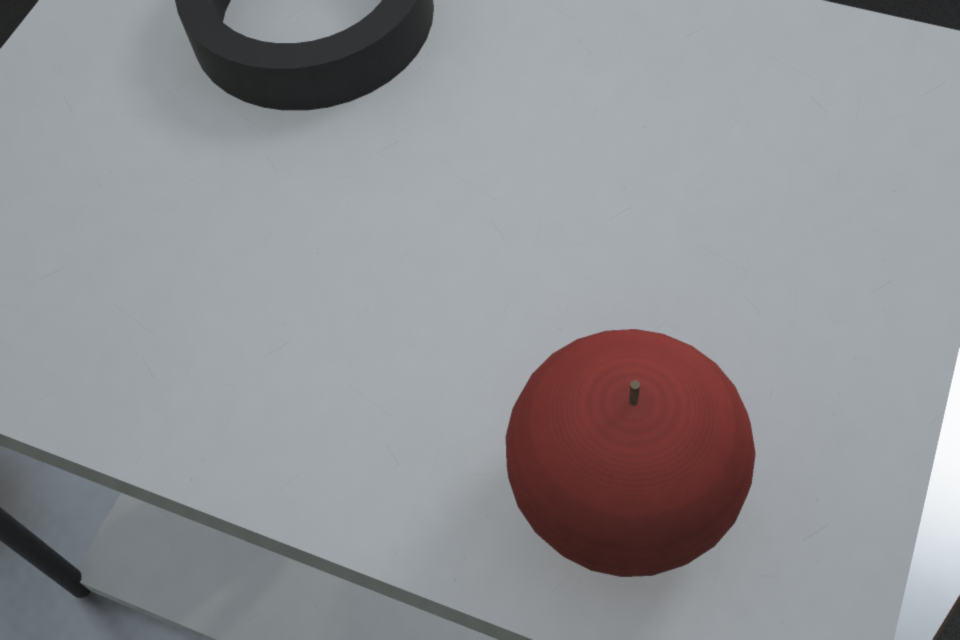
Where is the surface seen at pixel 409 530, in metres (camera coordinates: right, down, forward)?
(-0.022, 0.066, 0.353)

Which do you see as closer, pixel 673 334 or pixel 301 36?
pixel 673 334

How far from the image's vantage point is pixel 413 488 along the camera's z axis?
0.360 meters

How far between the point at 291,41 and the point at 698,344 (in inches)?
8.35

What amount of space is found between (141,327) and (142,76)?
12.0 cm

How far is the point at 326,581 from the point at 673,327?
33.3 centimetres

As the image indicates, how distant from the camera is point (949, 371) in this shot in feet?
1.203

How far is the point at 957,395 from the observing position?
2.253ft

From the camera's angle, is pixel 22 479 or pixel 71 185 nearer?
pixel 71 185

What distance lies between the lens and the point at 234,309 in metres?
0.399

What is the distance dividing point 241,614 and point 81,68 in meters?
0.320

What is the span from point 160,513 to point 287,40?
0.327 meters

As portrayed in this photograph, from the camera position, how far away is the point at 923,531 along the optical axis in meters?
0.646

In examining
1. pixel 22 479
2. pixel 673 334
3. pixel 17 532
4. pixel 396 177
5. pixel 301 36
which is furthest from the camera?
pixel 22 479

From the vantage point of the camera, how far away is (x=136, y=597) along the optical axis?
2.108 ft

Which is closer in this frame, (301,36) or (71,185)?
(71,185)

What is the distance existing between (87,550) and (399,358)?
363 mm

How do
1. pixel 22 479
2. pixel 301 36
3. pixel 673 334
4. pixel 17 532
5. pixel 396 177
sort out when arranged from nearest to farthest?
1. pixel 673 334
2. pixel 396 177
3. pixel 301 36
4. pixel 17 532
5. pixel 22 479

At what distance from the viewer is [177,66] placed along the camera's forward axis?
0.460m

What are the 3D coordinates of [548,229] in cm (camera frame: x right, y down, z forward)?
(2.5, -3.3, 40.6)

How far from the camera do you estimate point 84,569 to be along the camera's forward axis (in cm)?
65.3

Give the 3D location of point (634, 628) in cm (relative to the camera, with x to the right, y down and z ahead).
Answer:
(4.6, 9.1, 33.3)

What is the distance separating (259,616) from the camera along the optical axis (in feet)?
2.073
